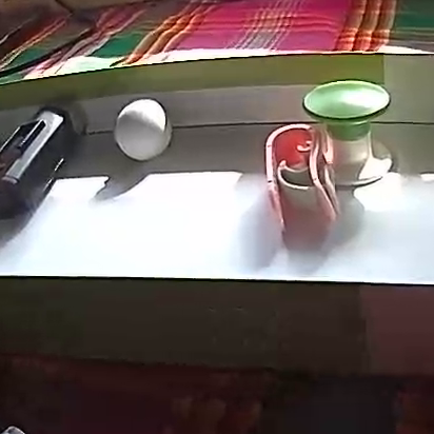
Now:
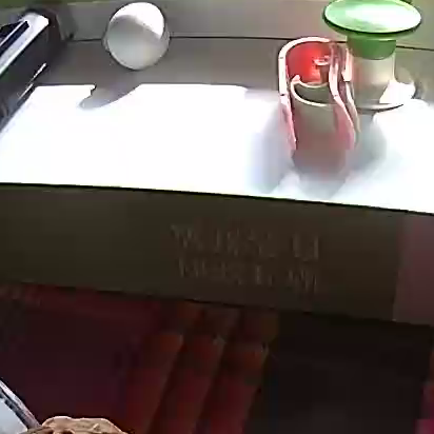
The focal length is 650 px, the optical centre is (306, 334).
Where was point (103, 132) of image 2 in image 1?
[118, 224]
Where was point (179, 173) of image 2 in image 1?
[184, 256]
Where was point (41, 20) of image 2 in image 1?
[56, 118]
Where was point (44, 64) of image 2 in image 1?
[62, 158]
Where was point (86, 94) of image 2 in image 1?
[101, 185]
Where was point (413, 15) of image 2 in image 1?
[383, 96]
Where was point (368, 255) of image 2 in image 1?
[337, 321]
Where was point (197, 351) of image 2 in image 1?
[203, 409]
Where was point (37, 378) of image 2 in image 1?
out of view
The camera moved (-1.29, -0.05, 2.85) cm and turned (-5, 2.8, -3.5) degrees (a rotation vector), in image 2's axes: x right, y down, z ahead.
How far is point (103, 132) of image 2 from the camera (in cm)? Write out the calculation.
Match in image 1: (118, 224)
Lens distortion: too large to triangulate
Depth by eye ≈ 21.1 cm
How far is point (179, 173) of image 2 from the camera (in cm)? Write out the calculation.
Match in image 1: (184, 256)
Lens distortion: too large to triangulate
Depth by eye ≈ 19.5 cm
